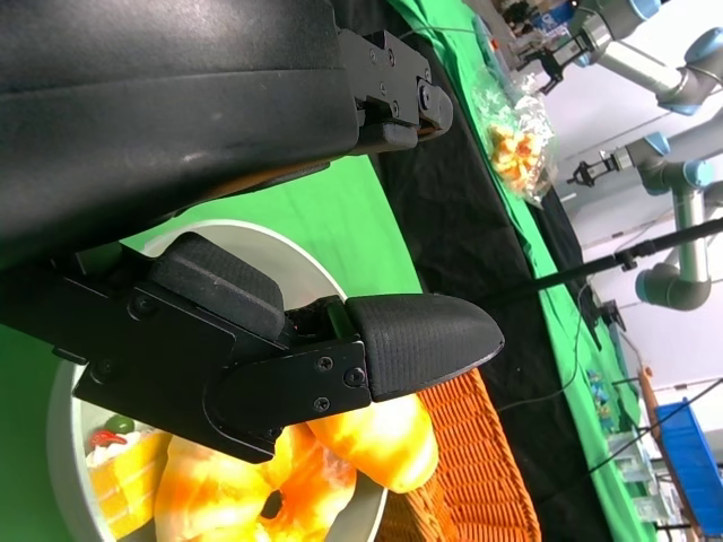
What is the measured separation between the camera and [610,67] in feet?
4.420

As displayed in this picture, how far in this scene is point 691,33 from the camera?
145.3 cm

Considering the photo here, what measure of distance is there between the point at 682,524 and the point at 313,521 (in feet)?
3.552

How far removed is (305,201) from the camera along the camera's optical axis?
47.8 cm

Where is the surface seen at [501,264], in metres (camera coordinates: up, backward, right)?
(0.016, -0.886, 0.263)

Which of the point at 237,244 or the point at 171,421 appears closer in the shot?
the point at 171,421

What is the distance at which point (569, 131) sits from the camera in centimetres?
173.7

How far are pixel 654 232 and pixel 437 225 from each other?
1313mm

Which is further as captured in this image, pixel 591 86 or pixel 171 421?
pixel 591 86

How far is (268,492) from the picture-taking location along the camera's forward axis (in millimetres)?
207

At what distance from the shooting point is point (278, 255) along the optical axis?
0.284m

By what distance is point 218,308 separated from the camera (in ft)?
0.243

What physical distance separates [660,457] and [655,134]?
2.942ft

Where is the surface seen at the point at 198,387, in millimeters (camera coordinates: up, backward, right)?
(-19, -74, -29)

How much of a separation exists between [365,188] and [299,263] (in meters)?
0.334

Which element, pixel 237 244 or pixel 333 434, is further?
pixel 237 244

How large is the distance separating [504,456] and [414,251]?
55.1 cm

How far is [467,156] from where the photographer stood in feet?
2.853

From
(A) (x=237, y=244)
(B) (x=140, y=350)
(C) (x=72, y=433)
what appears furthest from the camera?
(A) (x=237, y=244)

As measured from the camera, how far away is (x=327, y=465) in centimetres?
23.1

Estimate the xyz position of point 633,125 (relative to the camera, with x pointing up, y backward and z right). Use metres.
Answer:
(0.548, -1.624, 0.979)

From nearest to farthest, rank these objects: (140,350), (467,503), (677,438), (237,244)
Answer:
(140,350), (237,244), (467,503), (677,438)

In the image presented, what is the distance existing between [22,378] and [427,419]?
0.677 ft
